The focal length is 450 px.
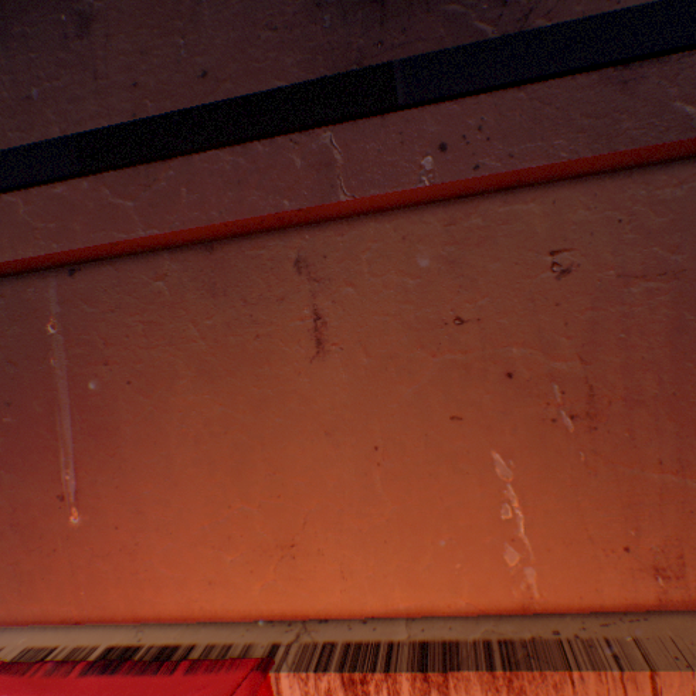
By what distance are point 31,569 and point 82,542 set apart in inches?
12.2

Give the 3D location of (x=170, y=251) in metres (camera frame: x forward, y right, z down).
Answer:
(1.99, -0.77, -0.43)

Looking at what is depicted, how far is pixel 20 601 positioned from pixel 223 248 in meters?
1.94

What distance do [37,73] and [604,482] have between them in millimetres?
2675

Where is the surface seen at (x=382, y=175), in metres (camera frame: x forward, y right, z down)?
(1.50, 0.12, -0.59)

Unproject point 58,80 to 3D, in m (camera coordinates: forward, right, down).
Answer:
(1.71, -1.10, -1.03)

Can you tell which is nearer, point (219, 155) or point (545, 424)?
point (219, 155)

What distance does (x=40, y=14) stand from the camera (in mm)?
1697

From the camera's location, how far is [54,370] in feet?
7.08

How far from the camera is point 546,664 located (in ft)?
5.15

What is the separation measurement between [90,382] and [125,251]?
25.1 inches

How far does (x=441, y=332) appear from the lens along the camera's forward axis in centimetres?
179

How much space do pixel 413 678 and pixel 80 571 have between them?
5.15 ft

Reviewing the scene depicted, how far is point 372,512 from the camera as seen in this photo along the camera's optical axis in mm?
1915

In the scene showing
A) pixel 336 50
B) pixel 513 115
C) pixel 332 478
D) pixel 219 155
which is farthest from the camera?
pixel 332 478

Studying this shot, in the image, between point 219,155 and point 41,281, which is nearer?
point 219,155

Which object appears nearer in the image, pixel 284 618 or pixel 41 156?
pixel 41 156

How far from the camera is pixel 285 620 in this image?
202 centimetres

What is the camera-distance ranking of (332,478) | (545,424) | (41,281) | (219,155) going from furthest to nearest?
(41,281), (332,478), (545,424), (219,155)

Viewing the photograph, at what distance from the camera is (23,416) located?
7.26ft

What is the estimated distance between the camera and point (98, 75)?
5.48 ft

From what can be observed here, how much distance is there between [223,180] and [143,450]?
4.09 feet

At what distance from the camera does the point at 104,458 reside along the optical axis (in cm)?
215
